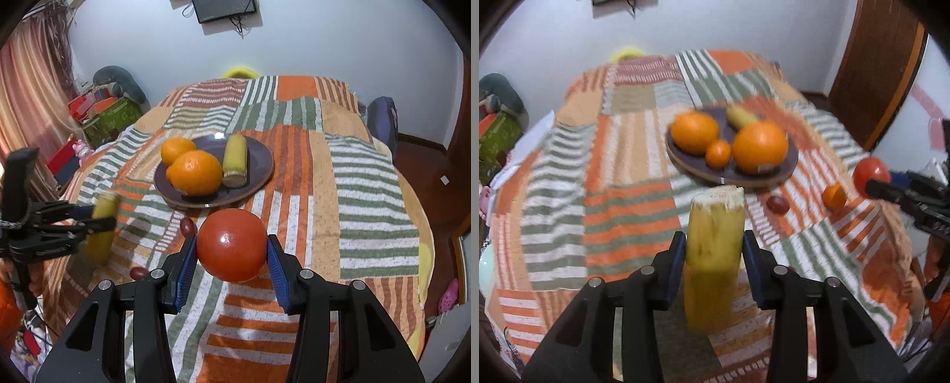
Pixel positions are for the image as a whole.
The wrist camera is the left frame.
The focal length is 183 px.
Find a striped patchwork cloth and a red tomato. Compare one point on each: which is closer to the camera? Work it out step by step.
Striped patchwork cloth: pixel (368, 176), depth: about 21.6 cm
Red tomato: pixel (231, 245), depth: about 9.8 cm
Comparison: 9.8 < 21.6
Closer to the camera: red tomato
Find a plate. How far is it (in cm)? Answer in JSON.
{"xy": [259, 158], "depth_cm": 28.8}
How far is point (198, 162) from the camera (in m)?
0.210
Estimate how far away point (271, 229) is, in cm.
21.2
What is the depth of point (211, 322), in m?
0.147
